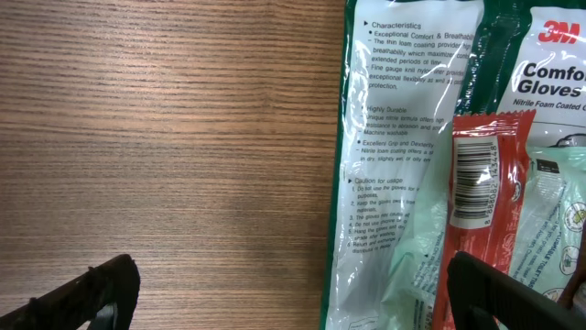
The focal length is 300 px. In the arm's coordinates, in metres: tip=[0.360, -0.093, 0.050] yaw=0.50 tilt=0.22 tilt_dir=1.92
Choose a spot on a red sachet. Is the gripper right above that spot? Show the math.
Red sachet: pixel (491, 159)
Going straight down, the gripper lands at: (287, 205)
Error right in the picture ~ 0.065 m
Error up in the picture ~ 0.036 m
Picture right, in the arm's axes = (cos(yaw), sin(yaw)) = (cos(0.50), sin(0.50)) = (0.878, 0.479)
Picture up, in the arm's axes = (-sin(yaw), cos(yaw)) = (-0.479, 0.878)
Move = error right * picture right + error up * picture up = 0.065 * (0.878, 0.479) + 0.036 * (-0.479, 0.878) = (0.040, 0.063) m
Goal = tip + move = (0.360, -0.093) + (0.040, 0.063) = (0.400, -0.030) m
Distance to move = sqrt(0.040**2 + 0.063**2) = 0.075 m
Lined up (within 0.02 m)? 0.075 >= 0.02, so no
